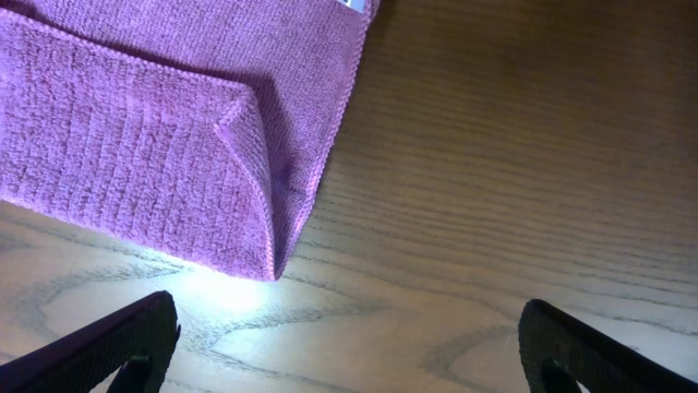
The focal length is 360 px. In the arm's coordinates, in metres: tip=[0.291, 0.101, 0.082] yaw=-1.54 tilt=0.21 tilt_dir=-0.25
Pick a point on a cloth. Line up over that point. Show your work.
Cloth: at (172, 98)
Where the gripper would land: (335, 222)
Error right in the image ≈ -0.074 m
Error up in the image ≈ 0.062 m
Image right, in the arm's axes = (cos(yaw), sin(yaw)) = (cos(-1.54), sin(-1.54)) = (0.031, -1.000)
Image up, in the arm's axes = (-sin(yaw), cos(yaw)) = (1.000, 0.031)
Move = error right × image right + error up × image up = -0.074 × (0.031, -1.000) + 0.062 × (1.000, 0.031) = (0.060, 0.076) m
New position = tip + move = (0.291, 0.101) + (0.060, 0.076) = (0.351, 0.177) m
Distance to move = √(0.060² + 0.076²) = 0.097 m
Lined up before the move (within 0.02 m)? 0.097 ≥ 0.02, so no
